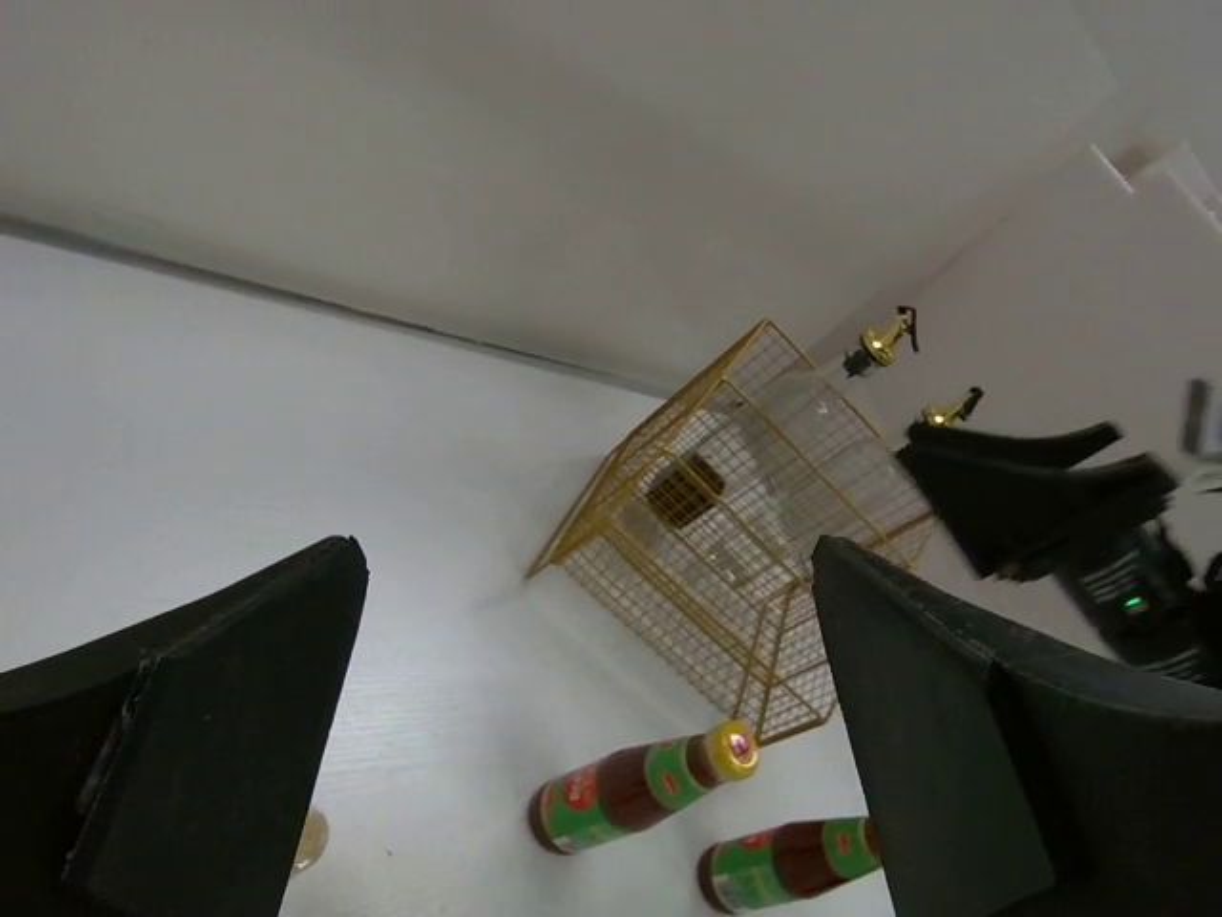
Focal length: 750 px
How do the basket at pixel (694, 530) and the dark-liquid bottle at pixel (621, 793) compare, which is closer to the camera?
The dark-liquid bottle.
